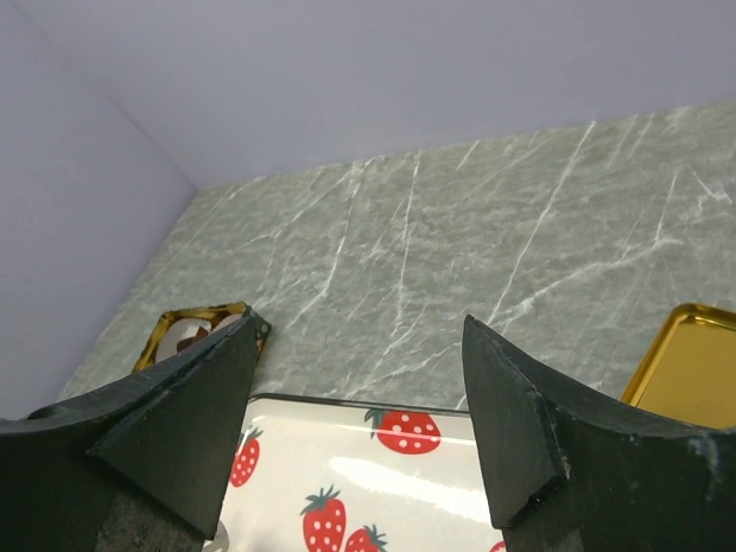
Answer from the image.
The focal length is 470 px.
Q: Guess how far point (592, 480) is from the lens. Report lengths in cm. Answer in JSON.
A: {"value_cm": 6.0}
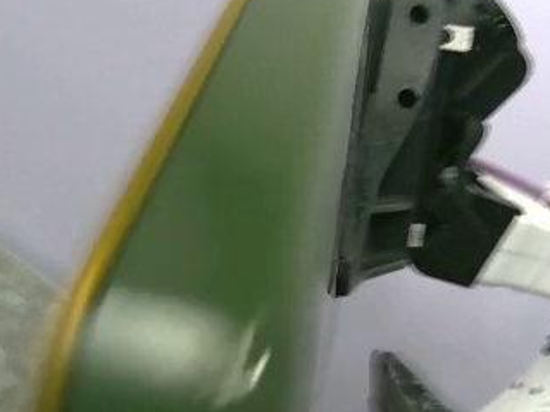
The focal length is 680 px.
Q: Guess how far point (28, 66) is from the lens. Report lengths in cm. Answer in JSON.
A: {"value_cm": 88.7}
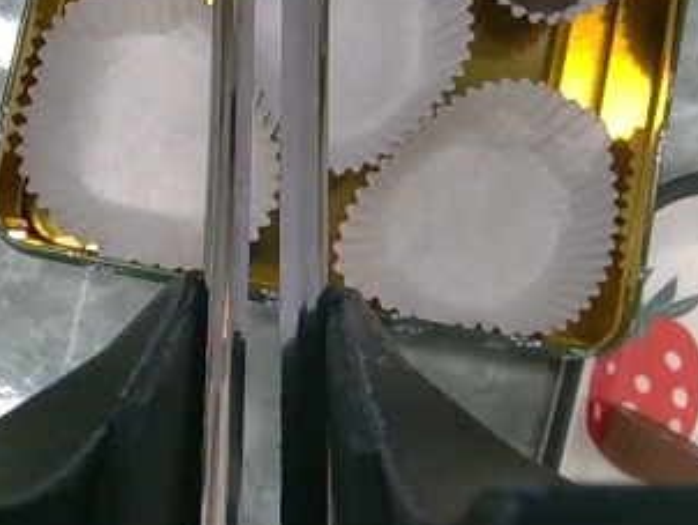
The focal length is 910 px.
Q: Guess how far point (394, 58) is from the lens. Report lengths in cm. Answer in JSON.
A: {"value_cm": 27.2}
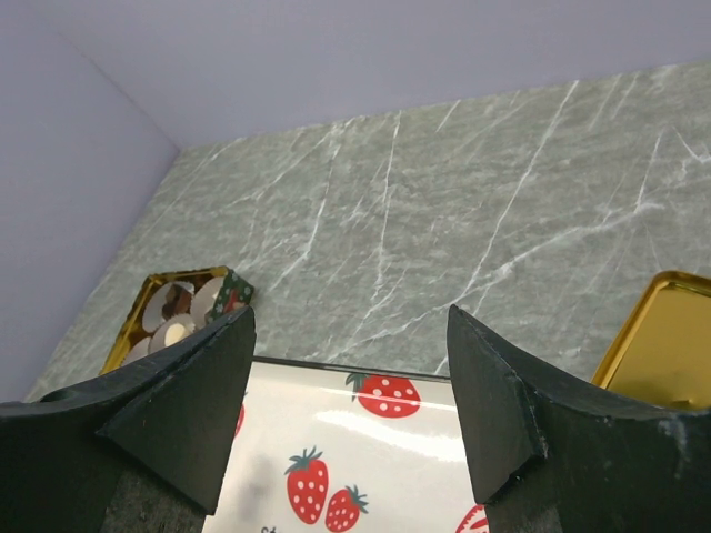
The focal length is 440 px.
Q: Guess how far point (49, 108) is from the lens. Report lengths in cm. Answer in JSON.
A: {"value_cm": 74.9}
